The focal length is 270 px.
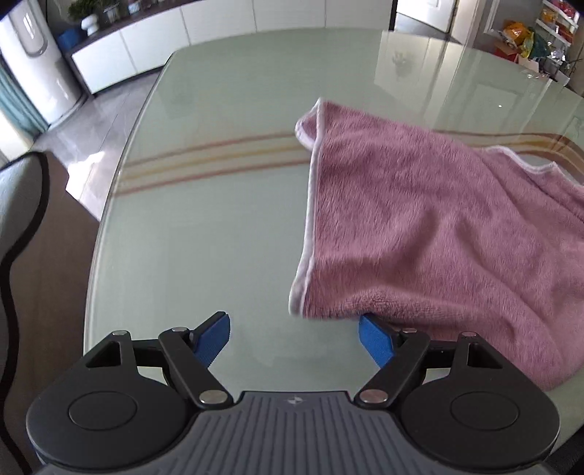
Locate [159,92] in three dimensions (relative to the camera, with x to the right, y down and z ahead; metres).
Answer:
(-0.200, -0.237, 0.323)

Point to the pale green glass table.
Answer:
[218, 182]

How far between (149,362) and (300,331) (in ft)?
0.353

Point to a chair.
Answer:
[22, 255]

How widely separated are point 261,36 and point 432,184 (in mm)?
418

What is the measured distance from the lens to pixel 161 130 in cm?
28.4

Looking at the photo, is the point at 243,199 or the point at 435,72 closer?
the point at 243,199

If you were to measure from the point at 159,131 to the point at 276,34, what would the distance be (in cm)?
29.7

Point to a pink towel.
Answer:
[419, 227]

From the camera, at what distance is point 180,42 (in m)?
1.277

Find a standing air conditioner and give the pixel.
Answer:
(37, 54)

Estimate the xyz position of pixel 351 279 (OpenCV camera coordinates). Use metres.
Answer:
(0.034, 0.016, 0.163)

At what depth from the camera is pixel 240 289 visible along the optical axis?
0.629ft

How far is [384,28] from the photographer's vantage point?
1.183 metres

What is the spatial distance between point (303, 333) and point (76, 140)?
1.766 meters

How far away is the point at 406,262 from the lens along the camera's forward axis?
172mm

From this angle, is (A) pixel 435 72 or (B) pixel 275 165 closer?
(B) pixel 275 165

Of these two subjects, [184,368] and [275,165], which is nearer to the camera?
[184,368]

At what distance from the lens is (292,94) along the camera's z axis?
0.284 meters

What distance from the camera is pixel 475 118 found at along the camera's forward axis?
25.5 centimetres

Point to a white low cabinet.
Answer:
(145, 48)

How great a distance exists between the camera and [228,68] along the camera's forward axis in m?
0.333
